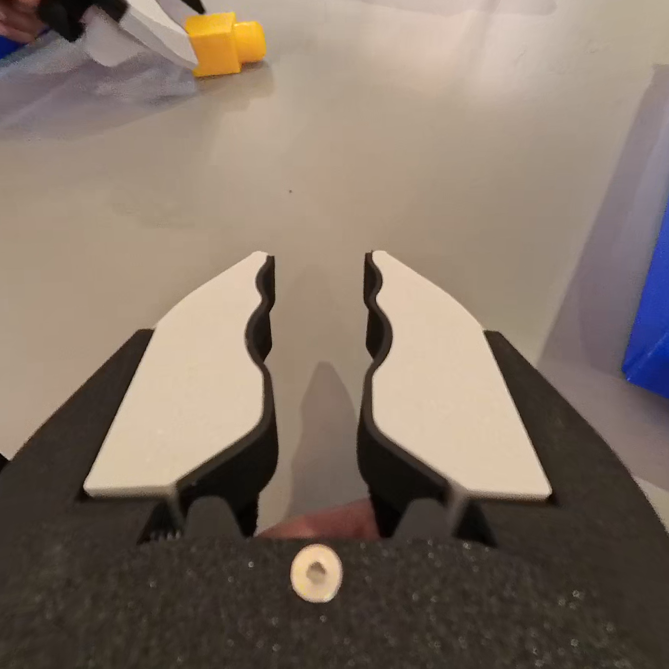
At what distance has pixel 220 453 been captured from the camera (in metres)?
0.069

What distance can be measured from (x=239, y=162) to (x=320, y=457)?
18.9 cm

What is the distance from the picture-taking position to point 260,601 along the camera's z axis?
0.051m

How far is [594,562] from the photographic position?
5.9cm

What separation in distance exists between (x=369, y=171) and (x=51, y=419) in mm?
218

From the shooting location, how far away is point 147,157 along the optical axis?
0.261m

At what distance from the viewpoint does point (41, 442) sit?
6.9 centimetres

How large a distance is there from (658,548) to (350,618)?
0.043 meters

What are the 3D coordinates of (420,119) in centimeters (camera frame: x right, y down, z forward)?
(5.6, -14.5, 26.2)

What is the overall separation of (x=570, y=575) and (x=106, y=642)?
0.181 feet

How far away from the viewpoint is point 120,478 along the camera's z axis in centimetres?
6.5

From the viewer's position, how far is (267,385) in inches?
3.19

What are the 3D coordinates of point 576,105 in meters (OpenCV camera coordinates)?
(0.156, -0.151, 0.258)

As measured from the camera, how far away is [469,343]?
3.60 inches

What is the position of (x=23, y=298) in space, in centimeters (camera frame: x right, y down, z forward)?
(-16.7, -2.1, 21.4)

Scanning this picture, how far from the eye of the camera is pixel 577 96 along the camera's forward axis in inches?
10.31
